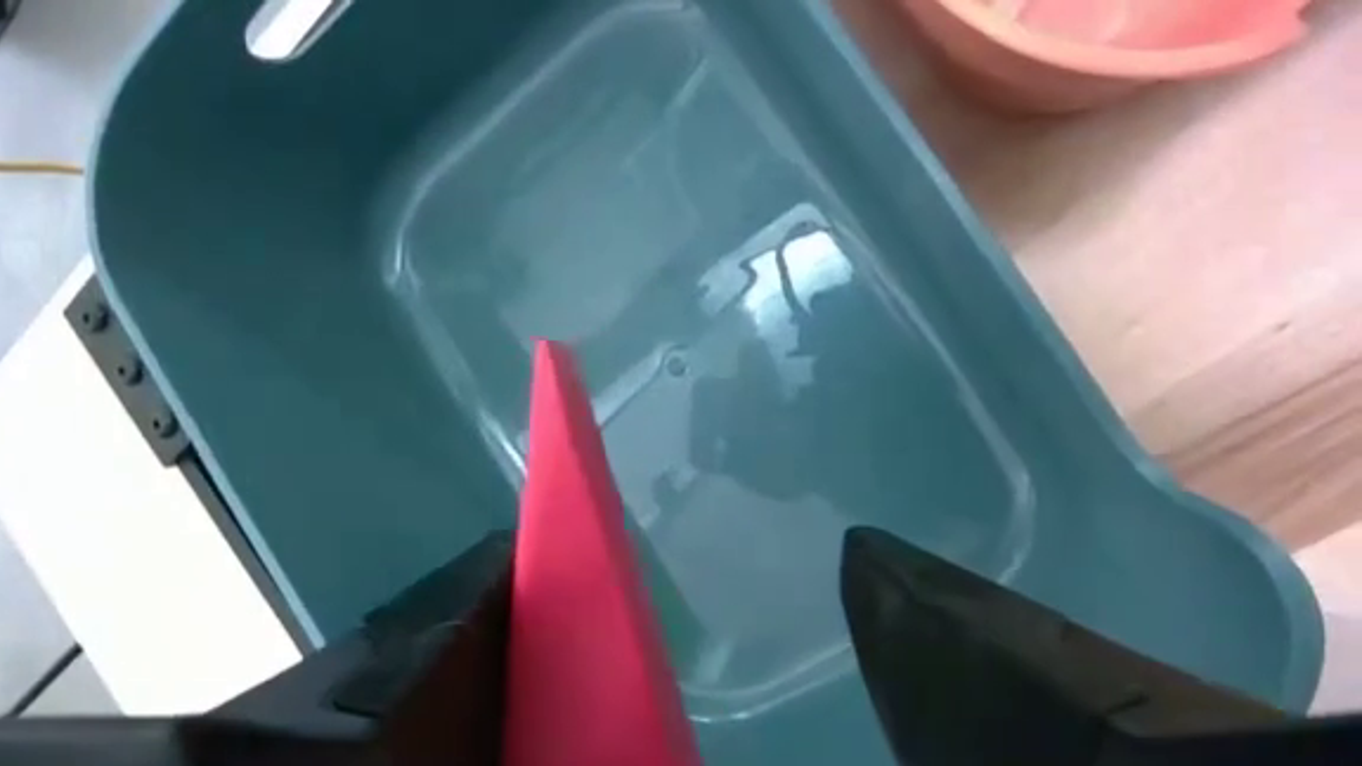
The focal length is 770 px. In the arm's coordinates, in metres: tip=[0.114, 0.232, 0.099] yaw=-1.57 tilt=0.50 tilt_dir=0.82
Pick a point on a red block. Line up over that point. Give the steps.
Red block: pixel (561, 544)
Spot straight below the gripper: (683, 566)
Gap right in the image ~ -0.007 m
Gap up in the image ~ 0.006 m
Image right, in the arm's axes = (cos(yaw), sin(yaw)) = (cos(-1.57), sin(-1.57)) = (0.001, -1.000)
Image up, in the arm's axes = (-sin(yaw), cos(yaw)) = (1.000, 0.001)
Move = gap right * image right + gap up * image up = -0.007 * (0.001, -1.000) + 0.006 * (1.000, 0.001) = (0.006, 0.007) m
Goal = tip + move = (0.114, 0.232) + (0.006, 0.007) = (0.120, 0.239) m
Distance to move = sqrt(0.006**2 + 0.007**2) = 0.009 m
Lined up already (within 0.02 m)? 0.009 < 0.02, so yes
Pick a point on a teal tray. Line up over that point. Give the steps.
Teal tray: pixel (206, 284)
Spot straight below the gripper: (683, 566)
Gap right in the image ~ -0.115 m
Gap up in the image ~ 0.051 m
Image right, in the arm's axes = (cos(yaw), sin(yaw)) = (cos(-1.57), sin(-1.57)) = (0.001, -1.000)
Image up, in the arm's axes = (-sin(yaw), cos(yaw)) = (1.000, 0.001)
Move = gap right * image right + gap up * image up = -0.115 * (0.001, -1.000) + 0.051 * (1.000, 0.001) = (0.051, 0.115) m
Goal = tip + move = (0.114, 0.232) + (0.051, 0.115) = (0.165, 0.347) m
Distance to move = sqrt(0.051**2 + 0.115**2) = 0.126 m
Lined up already (within 0.02 m)? 0.126 >= 0.02, so no
